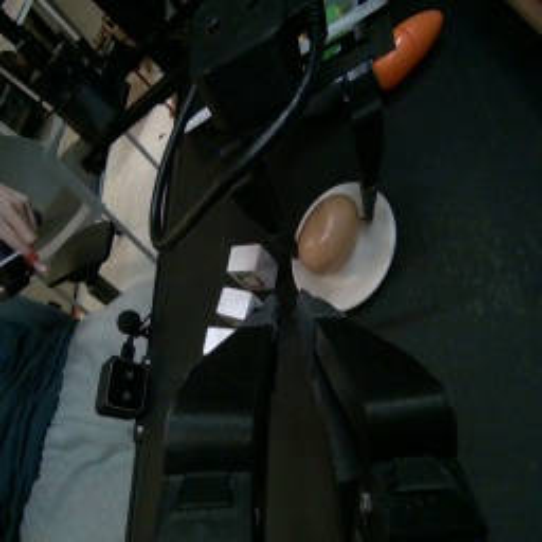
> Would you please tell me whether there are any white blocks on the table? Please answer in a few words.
Yes, there are white blocks
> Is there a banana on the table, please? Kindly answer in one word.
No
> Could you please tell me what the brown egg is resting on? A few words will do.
A white plate
> Point x=223, y=265 further away than the orange carrot near x=409, y=47? Return a boolean.
True
